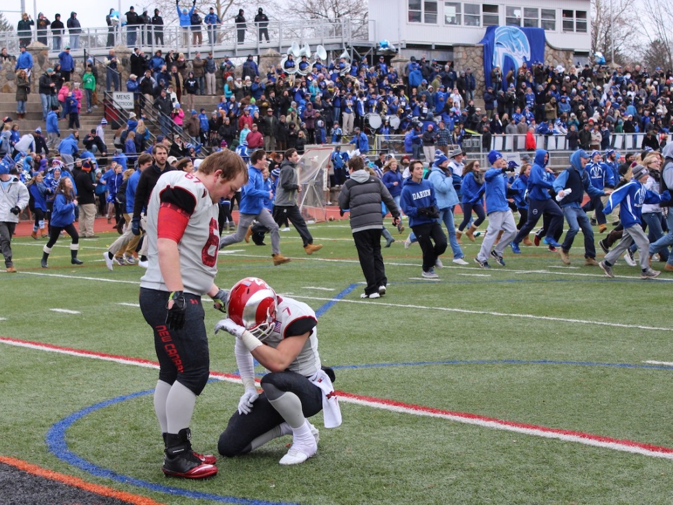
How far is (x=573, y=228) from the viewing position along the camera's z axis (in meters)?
15.0

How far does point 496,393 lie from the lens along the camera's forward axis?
6841 millimetres

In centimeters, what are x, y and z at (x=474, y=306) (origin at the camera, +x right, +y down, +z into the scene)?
(157, 61, 1109)

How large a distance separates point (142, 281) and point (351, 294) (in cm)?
729

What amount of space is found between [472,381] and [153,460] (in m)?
2.77

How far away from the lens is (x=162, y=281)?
4.97m

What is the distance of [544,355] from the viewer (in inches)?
323

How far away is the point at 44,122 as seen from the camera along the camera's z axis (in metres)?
30.4

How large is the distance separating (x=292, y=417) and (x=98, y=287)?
8.44 meters

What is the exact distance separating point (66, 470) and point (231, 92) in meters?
29.1

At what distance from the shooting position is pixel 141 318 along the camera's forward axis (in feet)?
34.2

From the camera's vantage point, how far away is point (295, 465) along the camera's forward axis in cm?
526

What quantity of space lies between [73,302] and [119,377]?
447 centimetres

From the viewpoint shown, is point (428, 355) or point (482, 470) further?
point (428, 355)

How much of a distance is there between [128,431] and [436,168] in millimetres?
11582

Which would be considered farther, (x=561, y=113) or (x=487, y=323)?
(x=561, y=113)

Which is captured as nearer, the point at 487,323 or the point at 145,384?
the point at 145,384

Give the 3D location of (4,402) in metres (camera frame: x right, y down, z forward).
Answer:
(-2.28, 1.03, 6.67)

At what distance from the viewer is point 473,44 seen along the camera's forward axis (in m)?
48.3

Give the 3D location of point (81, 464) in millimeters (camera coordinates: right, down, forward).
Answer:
(-1372, 1139, 5231)

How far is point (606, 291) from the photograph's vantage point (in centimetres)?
1225

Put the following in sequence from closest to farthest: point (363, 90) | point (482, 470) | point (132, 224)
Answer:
point (482, 470) < point (132, 224) < point (363, 90)

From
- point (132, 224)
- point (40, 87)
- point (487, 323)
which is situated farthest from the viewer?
point (40, 87)
